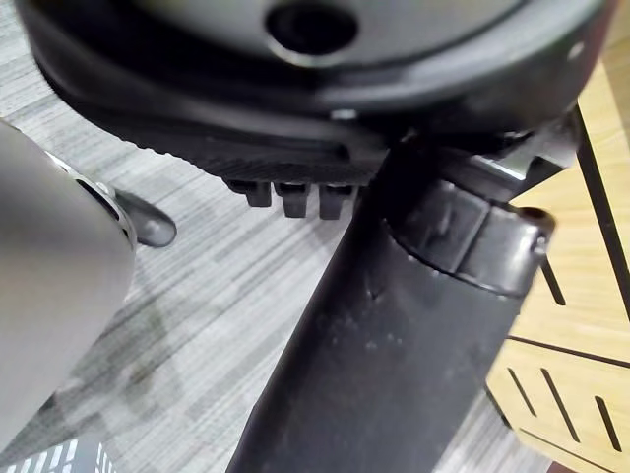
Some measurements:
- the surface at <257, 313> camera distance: 63.3cm
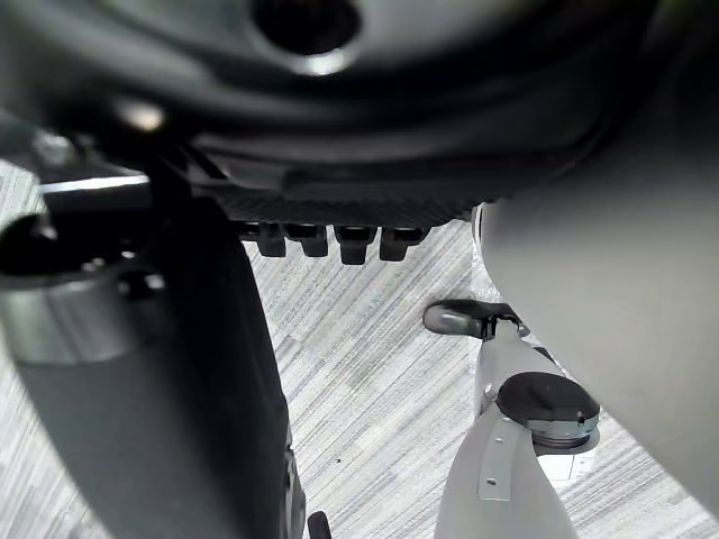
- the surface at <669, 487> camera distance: 75.9cm
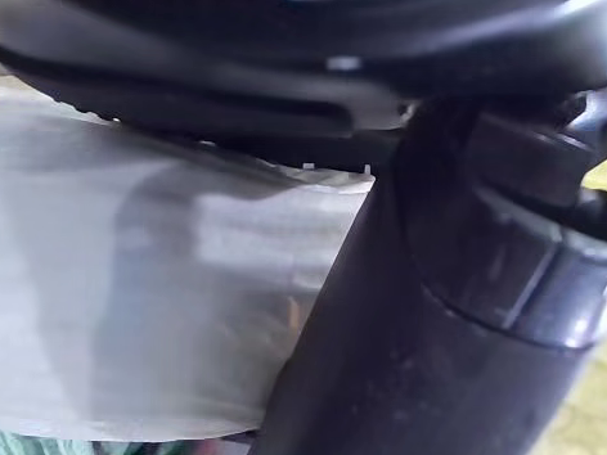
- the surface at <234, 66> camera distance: 4.4cm
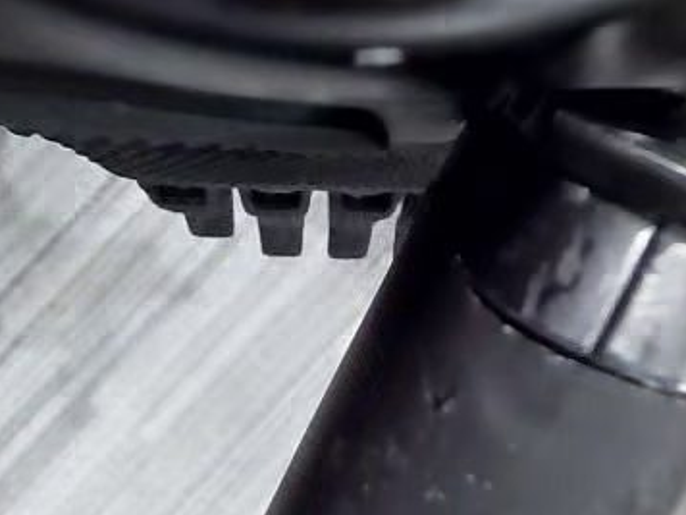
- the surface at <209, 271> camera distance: 65.0cm
